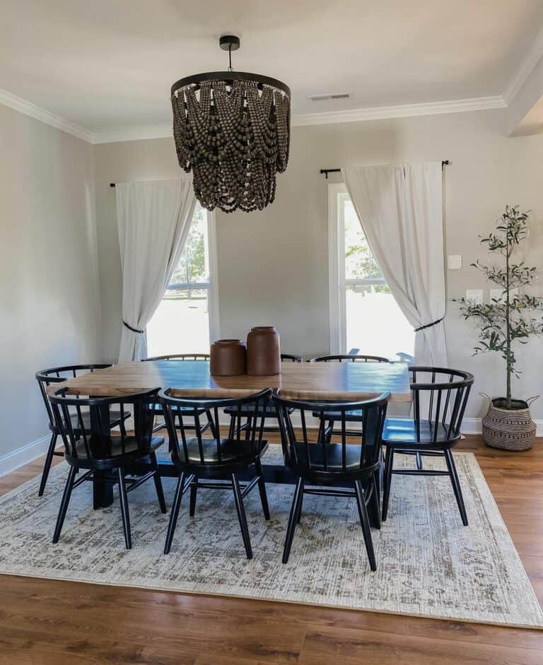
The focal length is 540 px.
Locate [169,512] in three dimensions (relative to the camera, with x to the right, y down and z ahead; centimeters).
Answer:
(-57, 101, 302)

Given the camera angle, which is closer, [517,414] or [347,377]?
[347,377]

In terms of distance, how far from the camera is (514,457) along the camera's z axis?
151 inches

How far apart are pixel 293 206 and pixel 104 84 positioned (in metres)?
1.71

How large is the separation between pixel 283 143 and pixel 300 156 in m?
1.92

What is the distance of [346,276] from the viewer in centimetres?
458

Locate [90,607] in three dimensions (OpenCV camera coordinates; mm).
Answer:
(-737, 1122, 2193)

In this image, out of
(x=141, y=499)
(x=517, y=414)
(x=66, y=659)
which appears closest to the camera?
(x=66, y=659)

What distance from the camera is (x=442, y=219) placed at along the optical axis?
169 inches

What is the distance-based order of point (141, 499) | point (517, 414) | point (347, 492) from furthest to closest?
1. point (517, 414)
2. point (141, 499)
3. point (347, 492)

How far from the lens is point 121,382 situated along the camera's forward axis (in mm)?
2945

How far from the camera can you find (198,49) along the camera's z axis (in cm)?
317

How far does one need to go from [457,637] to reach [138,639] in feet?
3.82

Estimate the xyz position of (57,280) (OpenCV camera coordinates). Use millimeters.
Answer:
(-1745, -427, 4387)

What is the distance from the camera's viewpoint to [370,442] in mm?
2551

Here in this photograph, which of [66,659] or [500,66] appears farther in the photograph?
[500,66]

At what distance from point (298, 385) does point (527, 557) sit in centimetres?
131

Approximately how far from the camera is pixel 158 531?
281 centimetres

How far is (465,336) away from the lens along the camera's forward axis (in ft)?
14.4

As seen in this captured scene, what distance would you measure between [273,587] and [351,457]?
0.66 meters

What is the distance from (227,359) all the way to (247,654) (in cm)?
151

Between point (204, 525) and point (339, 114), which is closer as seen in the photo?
point (204, 525)

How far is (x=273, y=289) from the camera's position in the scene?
4.64 meters
